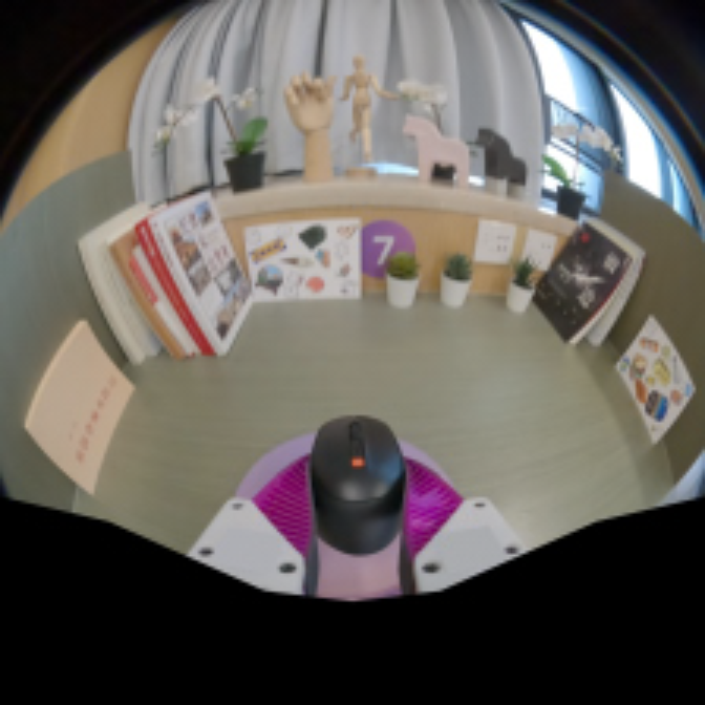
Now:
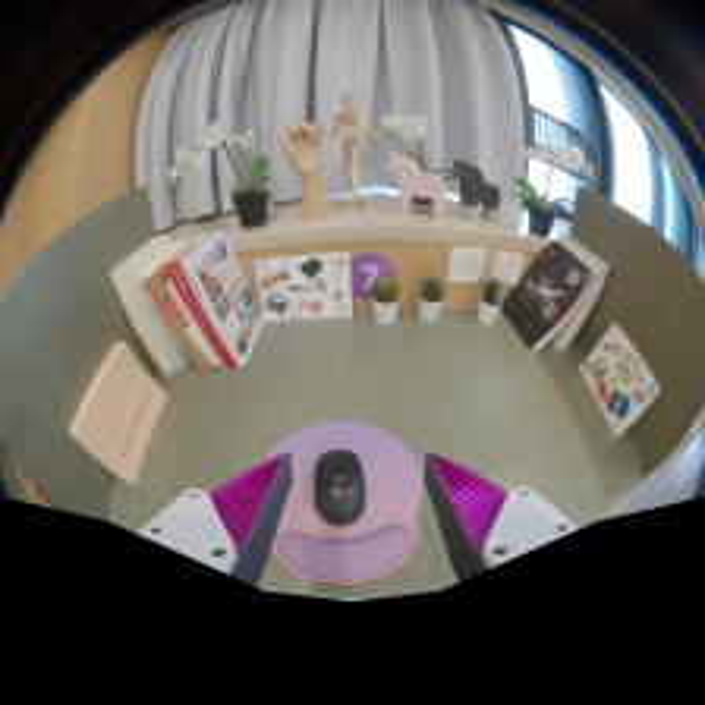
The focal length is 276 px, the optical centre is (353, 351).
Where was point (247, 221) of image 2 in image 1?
[238, 185]
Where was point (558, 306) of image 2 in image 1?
[597, 294]
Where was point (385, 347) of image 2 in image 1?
[403, 334]
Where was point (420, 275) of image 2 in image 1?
[442, 251]
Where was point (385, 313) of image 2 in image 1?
[402, 293]
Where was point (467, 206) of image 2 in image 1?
[493, 178]
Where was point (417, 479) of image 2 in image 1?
hidden
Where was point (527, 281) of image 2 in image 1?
[559, 266]
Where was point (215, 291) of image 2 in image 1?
[191, 257]
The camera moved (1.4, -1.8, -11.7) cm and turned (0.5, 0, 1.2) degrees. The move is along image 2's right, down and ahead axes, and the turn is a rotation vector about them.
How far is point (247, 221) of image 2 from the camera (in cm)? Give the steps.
In image 1: (238, 185)
Lens distortion: too large to triangulate
Estimated depth ≈ 55.1 cm
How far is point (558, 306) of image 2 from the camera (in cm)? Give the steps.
In image 1: (597, 294)
Lens distortion: too large to triangulate
Estimated depth ≈ 47.6 cm
